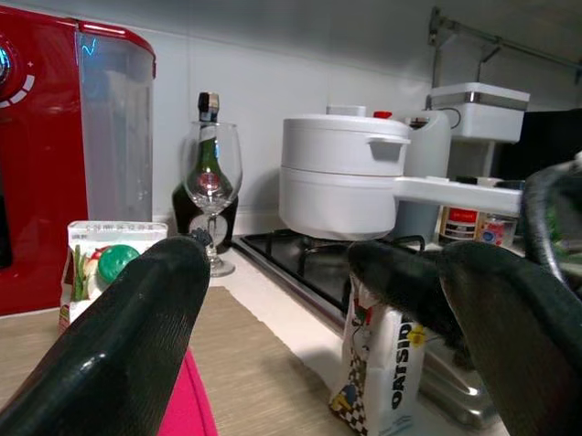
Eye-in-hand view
Of the point at <21, 335> and the point at <99, 88>, the one farther from the camera is the point at <99, 88>.
The distance from the camera to the point at <552, 301> is 2.6 inches.
The distance separating the point at <209, 64> and the point at <296, 189> is roughly 10.5 inches.
Comparing how far the point at <457, 248> and the point at <296, 189> are from the camera, the farther is the point at <296, 189>.
Of the pair the point at <100, 190> and the point at <209, 64>, the one farther out is the point at <209, 64>.
The direct distance between the point at <100, 190> and the point at <457, 248> works out to 14.2 inches.
